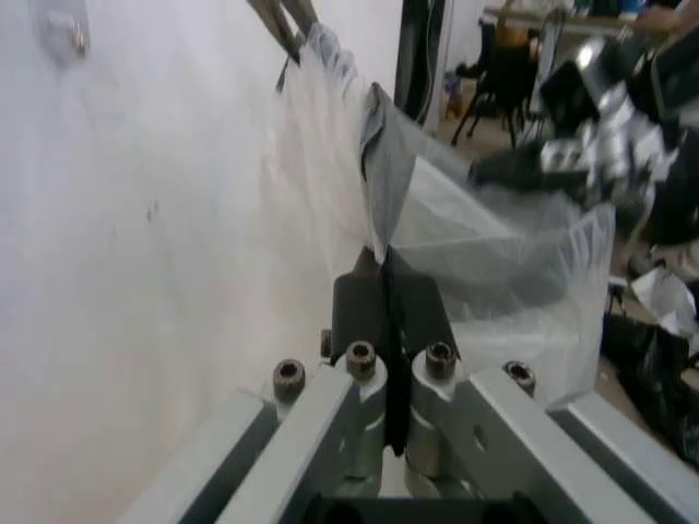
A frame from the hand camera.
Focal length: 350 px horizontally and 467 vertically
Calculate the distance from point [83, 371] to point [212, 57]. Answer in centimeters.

29.2

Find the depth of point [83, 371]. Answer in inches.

14.9

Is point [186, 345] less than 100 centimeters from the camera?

yes

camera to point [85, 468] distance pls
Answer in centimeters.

40.7

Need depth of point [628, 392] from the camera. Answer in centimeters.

112.6

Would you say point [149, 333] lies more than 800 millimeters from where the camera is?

no

